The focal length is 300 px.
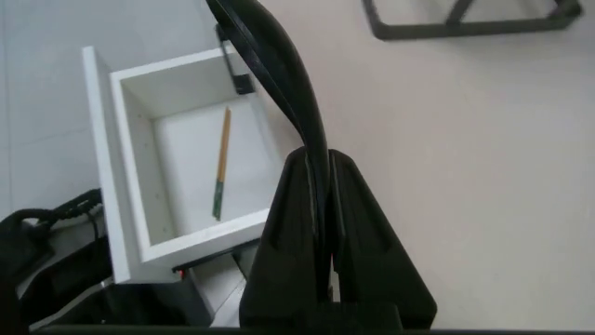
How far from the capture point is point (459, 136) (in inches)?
6.45

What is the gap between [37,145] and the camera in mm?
1010

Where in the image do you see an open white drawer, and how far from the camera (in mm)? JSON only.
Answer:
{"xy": [102, 159], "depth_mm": 421}

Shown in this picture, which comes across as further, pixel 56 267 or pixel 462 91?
pixel 56 267

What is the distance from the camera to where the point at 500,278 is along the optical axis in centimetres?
13.7

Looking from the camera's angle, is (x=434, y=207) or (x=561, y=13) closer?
(x=434, y=207)

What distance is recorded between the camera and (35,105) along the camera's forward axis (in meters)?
1.058

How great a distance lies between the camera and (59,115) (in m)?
1.047

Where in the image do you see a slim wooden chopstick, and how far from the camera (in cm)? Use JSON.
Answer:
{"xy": [221, 163], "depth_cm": 59.5}

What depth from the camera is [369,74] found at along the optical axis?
0.171m

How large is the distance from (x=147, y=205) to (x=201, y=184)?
12.3 cm

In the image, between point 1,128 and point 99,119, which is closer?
point 99,119

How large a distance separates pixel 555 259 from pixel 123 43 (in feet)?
4.440

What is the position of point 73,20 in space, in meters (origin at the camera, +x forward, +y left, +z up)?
(1.169, 0.871, 0.569)

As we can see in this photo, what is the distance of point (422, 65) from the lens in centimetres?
17.9

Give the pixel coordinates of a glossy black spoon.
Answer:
[278,64]

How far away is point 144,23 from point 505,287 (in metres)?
1.363

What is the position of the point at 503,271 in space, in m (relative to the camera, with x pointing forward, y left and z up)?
(0.138, -0.094, -0.048)

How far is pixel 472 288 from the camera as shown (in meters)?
0.134

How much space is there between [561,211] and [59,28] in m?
1.556
